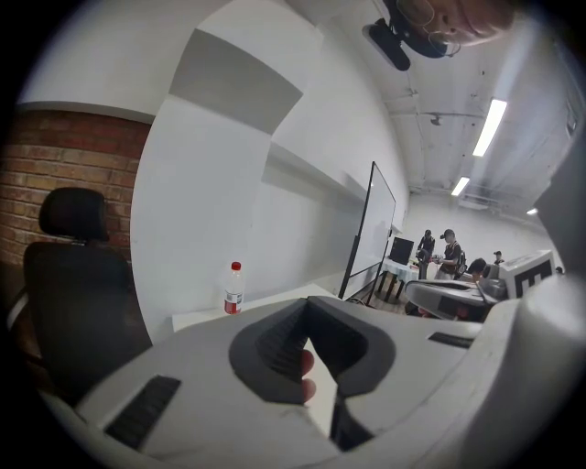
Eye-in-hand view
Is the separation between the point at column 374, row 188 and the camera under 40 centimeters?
No.
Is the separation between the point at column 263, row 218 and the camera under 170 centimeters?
Yes.
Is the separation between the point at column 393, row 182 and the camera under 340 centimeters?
Yes.
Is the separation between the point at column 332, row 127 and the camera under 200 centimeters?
Yes.
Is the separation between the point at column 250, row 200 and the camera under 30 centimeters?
No.
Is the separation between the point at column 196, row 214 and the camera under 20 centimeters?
No.
